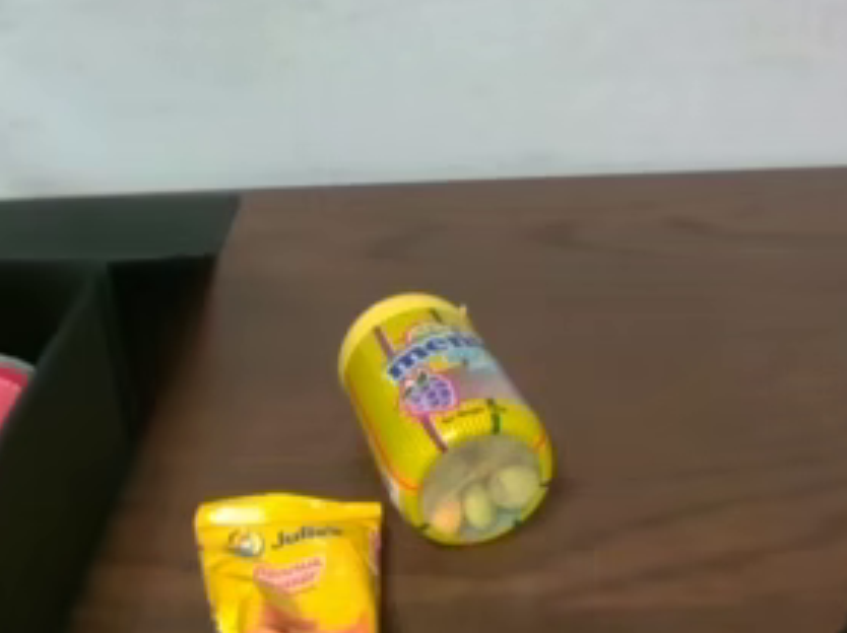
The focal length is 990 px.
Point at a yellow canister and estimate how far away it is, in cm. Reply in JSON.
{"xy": [455, 430], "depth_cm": 31.2}
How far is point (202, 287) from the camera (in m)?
0.51
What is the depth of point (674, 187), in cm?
58.7
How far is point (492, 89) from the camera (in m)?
0.58
